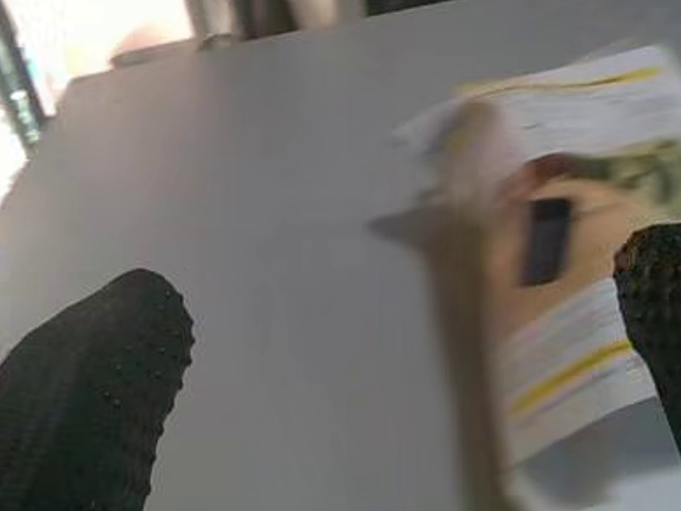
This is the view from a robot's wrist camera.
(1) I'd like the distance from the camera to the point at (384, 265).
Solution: 293 millimeters.
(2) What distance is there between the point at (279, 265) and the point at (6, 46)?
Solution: 1211 millimeters.
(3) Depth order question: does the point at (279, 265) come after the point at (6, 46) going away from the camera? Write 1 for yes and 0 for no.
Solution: 0
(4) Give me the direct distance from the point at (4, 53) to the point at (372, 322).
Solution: 1279 millimeters.
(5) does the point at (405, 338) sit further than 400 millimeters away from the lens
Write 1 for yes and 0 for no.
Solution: 0
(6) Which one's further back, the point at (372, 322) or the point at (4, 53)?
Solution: The point at (4, 53).
